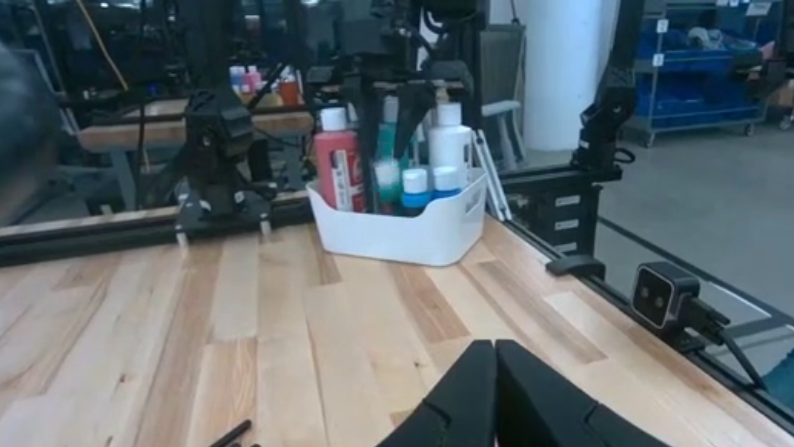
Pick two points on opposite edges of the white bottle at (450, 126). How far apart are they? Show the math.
Physical span ≈ 7.0 cm
Edges: (450, 103), (450, 166)
Apparent span = 166 − 103 = 63 px
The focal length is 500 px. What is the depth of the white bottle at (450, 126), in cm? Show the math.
Distance from the camera = focal length × physical span ÷ apparent span = 500 × 7.0 ÷ 63 = 55.6 cm
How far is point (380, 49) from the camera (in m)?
0.50
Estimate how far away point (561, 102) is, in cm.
401.1
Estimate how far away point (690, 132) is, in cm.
526.3
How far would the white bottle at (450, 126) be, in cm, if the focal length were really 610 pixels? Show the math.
Distance from the camera = focal length × physical span ÷ apparent span = 610 × 7.0 ÷ 63 = 67.8 cm
